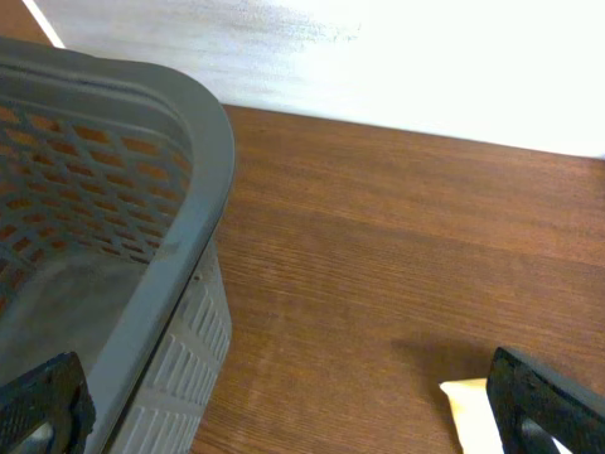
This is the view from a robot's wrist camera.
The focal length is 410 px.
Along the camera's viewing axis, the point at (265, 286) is 17.8 inches out.
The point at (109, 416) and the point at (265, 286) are 12.8 inches apart.
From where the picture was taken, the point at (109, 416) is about 5.0 inches away.
